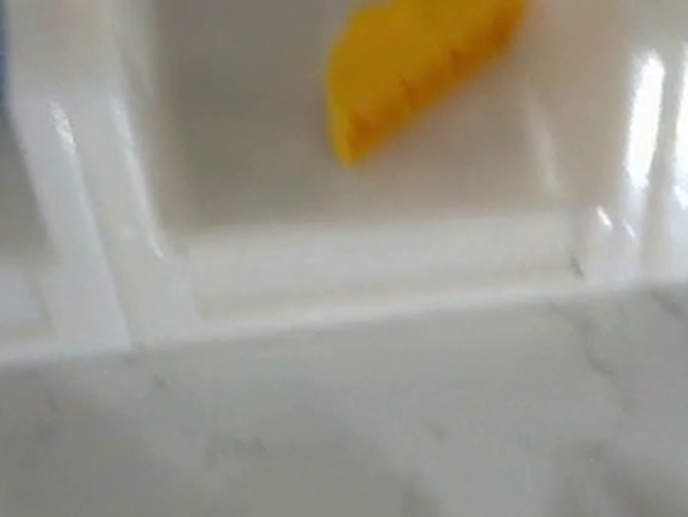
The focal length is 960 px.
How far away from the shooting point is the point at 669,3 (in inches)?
7.73

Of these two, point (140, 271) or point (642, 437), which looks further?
point (642, 437)

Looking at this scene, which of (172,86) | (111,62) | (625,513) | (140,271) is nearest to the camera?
(111,62)

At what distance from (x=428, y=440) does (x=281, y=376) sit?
0.042 metres

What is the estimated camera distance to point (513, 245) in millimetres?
223

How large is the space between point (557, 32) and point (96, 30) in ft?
0.371

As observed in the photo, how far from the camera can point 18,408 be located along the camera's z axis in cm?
25.4

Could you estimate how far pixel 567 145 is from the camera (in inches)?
9.62

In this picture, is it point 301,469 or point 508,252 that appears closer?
point 508,252

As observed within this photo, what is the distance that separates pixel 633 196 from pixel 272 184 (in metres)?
0.100

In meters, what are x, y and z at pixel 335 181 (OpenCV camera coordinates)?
(-0.002, -0.021, 0.267)

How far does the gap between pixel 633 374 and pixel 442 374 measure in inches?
2.09

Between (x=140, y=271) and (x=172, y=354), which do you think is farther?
(x=172, y=354)

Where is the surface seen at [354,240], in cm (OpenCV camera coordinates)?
(0.3, -0.4, 21.8)

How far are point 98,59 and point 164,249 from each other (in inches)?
1.66

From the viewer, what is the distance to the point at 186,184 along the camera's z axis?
0.267 metres

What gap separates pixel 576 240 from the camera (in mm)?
223

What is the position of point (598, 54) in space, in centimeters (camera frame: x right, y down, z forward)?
(5.7, -4.5, 21.1)

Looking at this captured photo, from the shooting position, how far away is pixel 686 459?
0.815 feet

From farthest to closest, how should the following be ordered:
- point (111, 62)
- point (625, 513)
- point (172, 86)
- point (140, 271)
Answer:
point (172, 86), point (625, 513), point (140, 271), point (111, 62)

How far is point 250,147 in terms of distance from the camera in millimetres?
270

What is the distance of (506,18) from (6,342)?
14.8 centimetres

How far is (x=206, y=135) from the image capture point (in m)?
0.271
